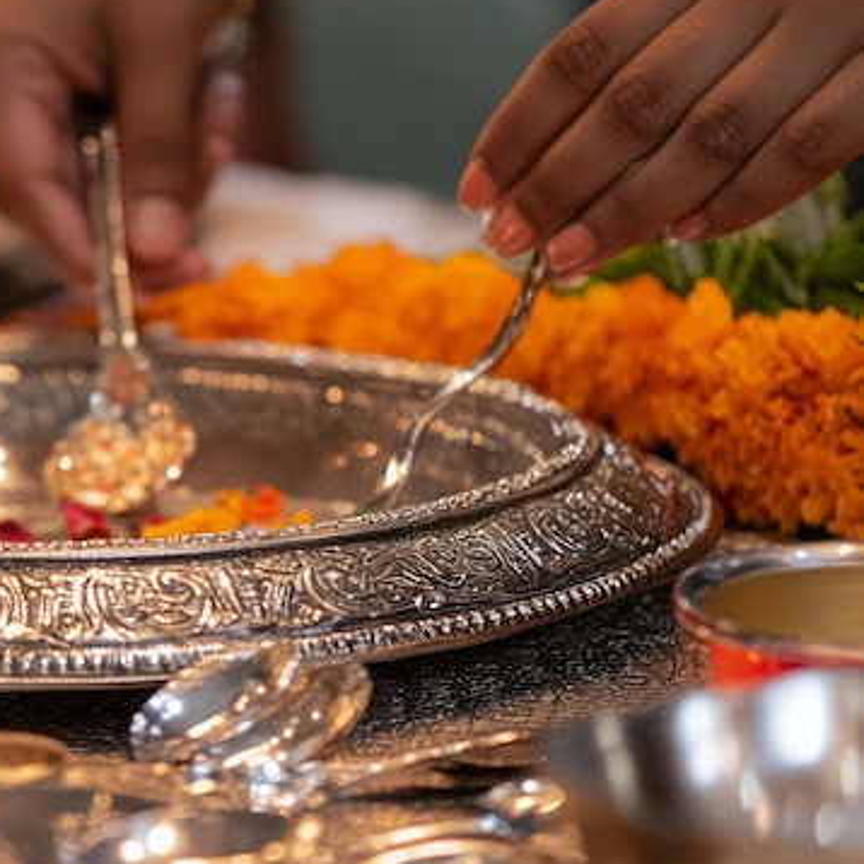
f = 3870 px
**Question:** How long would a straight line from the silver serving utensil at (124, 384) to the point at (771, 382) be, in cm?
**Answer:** Just about 19.7 cm.

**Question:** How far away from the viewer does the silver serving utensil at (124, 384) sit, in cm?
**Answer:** Depth: 113.4 cm.

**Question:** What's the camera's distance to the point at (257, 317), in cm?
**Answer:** It's roughly 124.1 cm from the lens.

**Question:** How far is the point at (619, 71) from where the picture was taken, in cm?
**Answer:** The point at (619, 71) sits about 98.4 cm away.

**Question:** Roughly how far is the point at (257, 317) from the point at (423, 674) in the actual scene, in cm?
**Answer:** About 30.2 cm.

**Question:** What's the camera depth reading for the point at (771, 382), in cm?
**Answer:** 104.0 cm or so.

